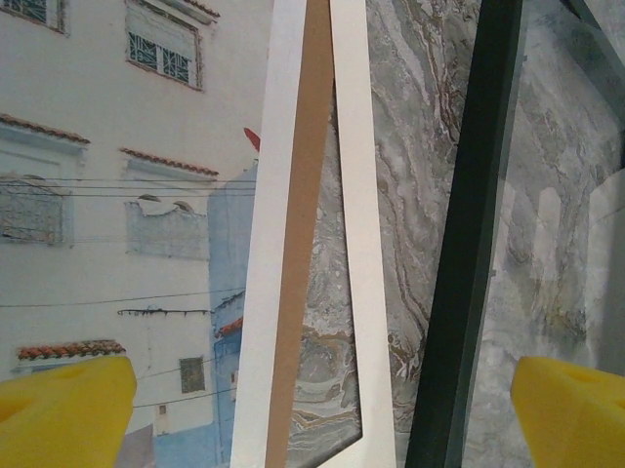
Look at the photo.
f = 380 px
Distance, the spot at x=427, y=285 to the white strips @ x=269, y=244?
11.7 centimeters
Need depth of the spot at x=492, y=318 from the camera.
28.5 centimeters
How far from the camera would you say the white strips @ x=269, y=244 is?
16.5 centimeters
